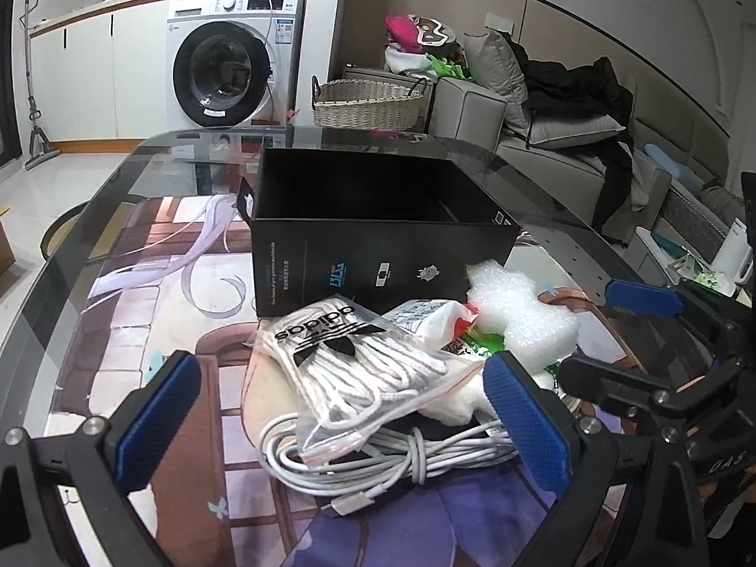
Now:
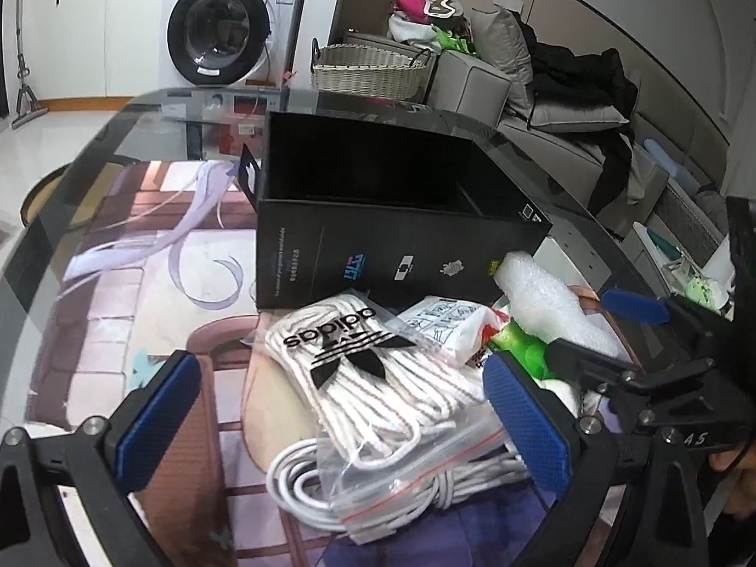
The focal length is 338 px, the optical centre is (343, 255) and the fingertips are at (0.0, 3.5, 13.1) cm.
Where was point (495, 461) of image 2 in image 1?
[466, 435]
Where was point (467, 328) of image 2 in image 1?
[436, 318]
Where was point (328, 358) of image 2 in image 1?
[308, 344]
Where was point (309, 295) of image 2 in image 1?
[301, 301]
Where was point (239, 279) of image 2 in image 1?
[242, 293]
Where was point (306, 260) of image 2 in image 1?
[296, 270]
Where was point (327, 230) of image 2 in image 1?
[310, 242]
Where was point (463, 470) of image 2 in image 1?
[436, 444]
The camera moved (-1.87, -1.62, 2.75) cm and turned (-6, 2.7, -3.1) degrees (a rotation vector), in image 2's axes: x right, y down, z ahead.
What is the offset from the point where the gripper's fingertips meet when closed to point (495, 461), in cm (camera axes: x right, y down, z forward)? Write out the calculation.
Same point in image 1: (466, 435)
Lens distortion: too large to triangulate
Depth by eye ≈ 11.4 cm
Right of the camera ≈ 6.5 cm
Down from the camera ≈ 8.9 cm
From the fingertips = (right, down, depth) - fingertips = (6.5, 8.9, 11.4) - (0.0, 3.5, 13.1) = (6.5, 5.4, -1.7) cm
If I closed now, would that point be between the fingertips? no
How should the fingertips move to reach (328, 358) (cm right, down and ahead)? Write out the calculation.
Same point in image 1: (308, 344)
Lens distortion: small
Without the rotation = (308, 344) rotated by (6, -2.7, 3.1) degrees = (289, 305)
Parallax in y = 305 - 358 = -53 px
Pixels from centre = 305 - 255 = 50 px
Depth = (focal length * move down - pixels from centre * move ahead) / parallax = (338 * (-1.62) - 50 * 2.75) / (-53) = (-547.56 - 137.5) / (-53) = -685.06 / (-53) = 12.9 cm
Right of the camera ≈ -0.6 cm
Down from the camera ≈ 4.1 cm
From the fingertips = (right, down, depth) - fingertips = (-0.6, 4.1, 12.9) - (0.0, 3.5, 13.1) = (-0.6, 0.6, -0.2) cm
If I closed now, would that point be between the fingertips? yes
